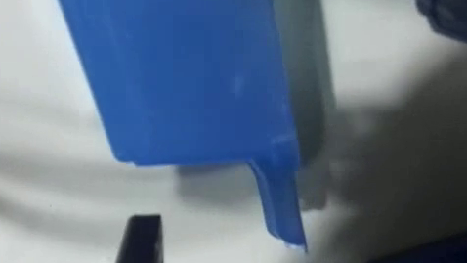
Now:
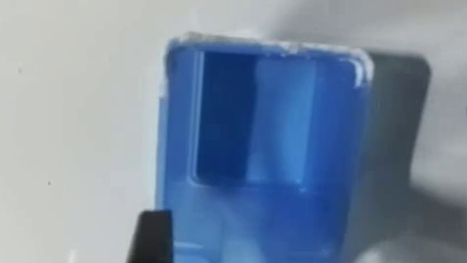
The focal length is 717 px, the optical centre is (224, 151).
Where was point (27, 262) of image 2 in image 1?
out of view
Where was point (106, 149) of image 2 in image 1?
out of view
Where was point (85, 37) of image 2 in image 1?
out of view
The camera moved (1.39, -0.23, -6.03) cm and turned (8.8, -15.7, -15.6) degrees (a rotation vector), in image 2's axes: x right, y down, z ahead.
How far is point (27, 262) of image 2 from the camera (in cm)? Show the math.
Match in image 1: out of view, so can't triangulate
Depth by eye ≈ 29.1 cm
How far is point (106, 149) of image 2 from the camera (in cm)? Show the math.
Match in image 1: out of view, so can't triangulate
Depth by eye ≈ 27.1 cm
